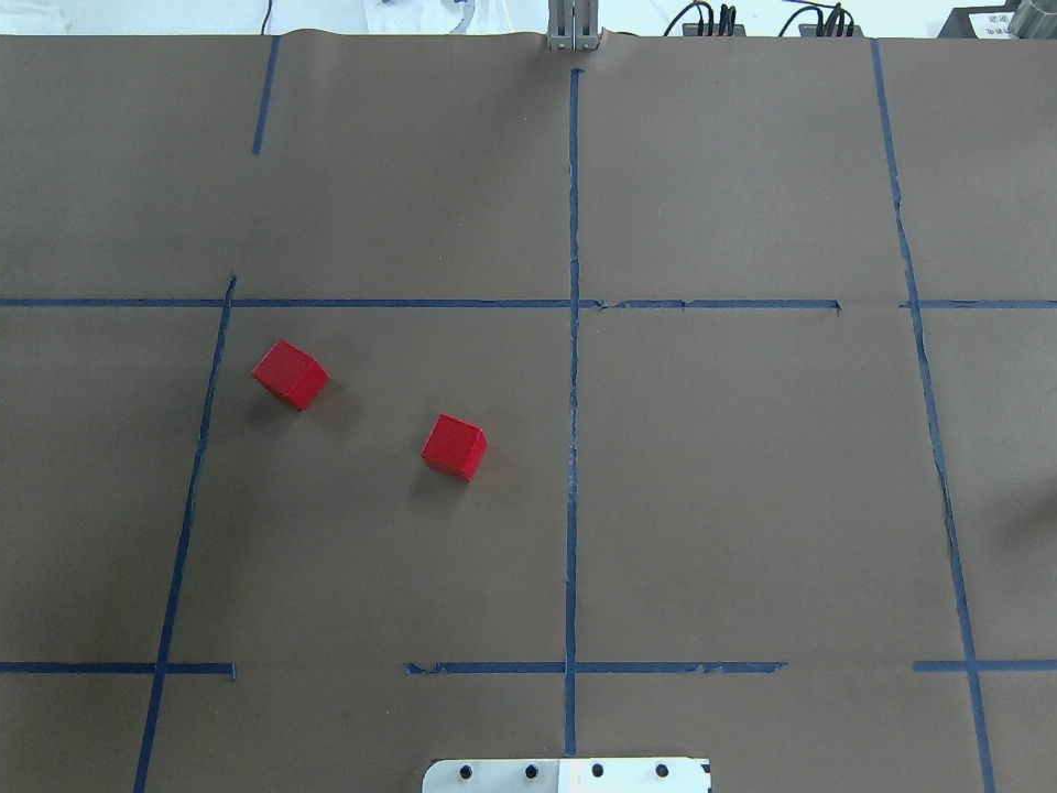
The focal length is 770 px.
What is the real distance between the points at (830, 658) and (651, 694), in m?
0.18
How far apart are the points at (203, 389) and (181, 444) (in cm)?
6.6
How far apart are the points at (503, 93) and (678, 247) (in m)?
0.32
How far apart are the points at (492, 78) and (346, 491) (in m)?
0.57
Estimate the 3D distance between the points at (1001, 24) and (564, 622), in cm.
102.1
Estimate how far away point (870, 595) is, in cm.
78.5
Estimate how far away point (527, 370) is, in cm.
86.5
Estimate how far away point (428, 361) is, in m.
0.87
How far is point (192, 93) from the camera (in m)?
0.99
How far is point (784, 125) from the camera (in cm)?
98.7
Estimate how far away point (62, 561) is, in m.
0.79
